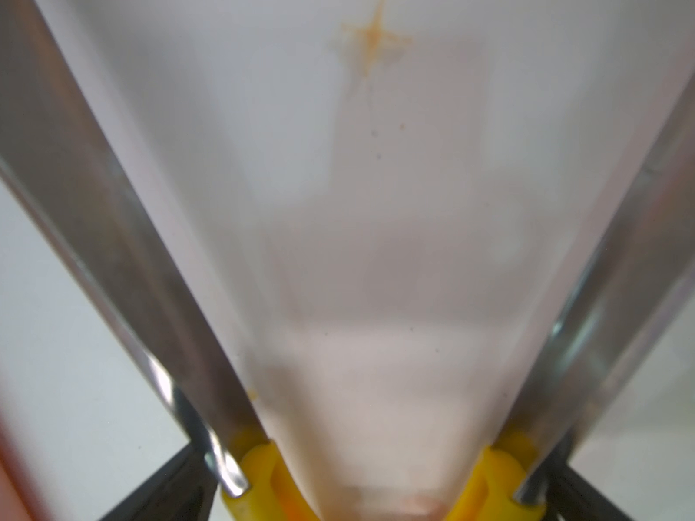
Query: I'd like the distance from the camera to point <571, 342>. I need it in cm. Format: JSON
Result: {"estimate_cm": 8.0}
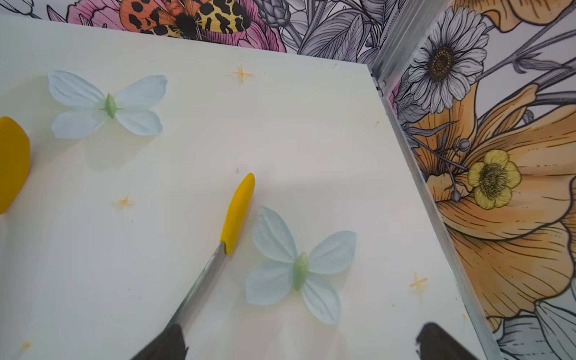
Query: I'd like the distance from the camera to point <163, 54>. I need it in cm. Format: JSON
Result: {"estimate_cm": 31.1}
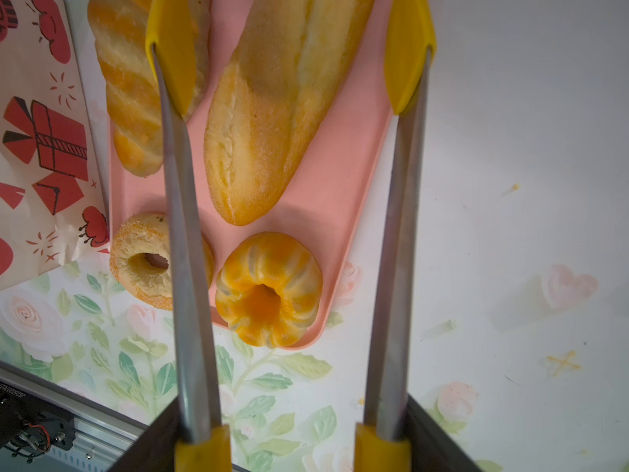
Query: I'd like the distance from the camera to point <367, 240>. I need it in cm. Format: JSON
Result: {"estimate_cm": 22.9}
